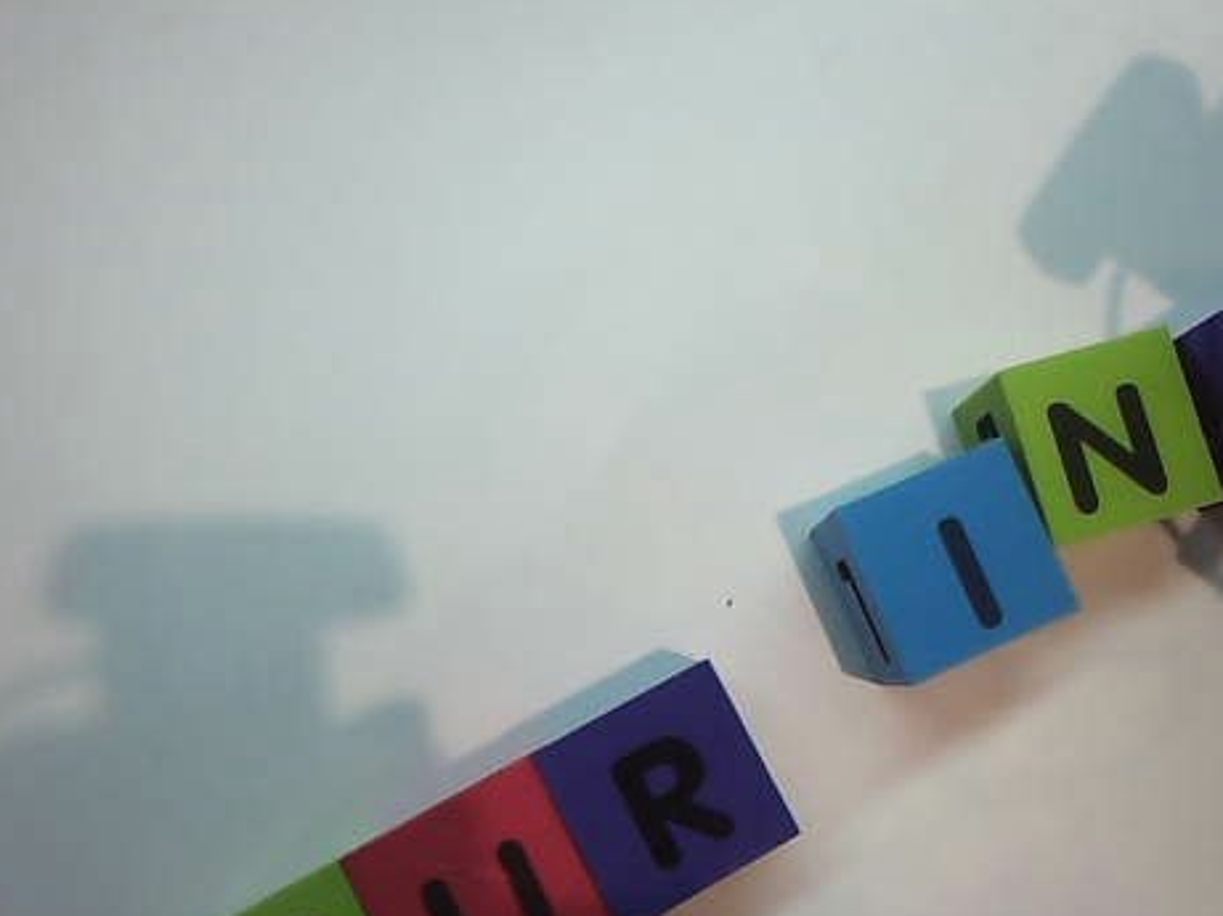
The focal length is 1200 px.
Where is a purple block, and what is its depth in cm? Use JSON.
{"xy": [661, 787], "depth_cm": 30.1}
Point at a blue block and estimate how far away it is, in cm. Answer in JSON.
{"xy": [943, 561], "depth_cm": 31.6}
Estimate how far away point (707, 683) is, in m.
0.305
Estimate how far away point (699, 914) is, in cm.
34.7
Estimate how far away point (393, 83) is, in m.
0.372
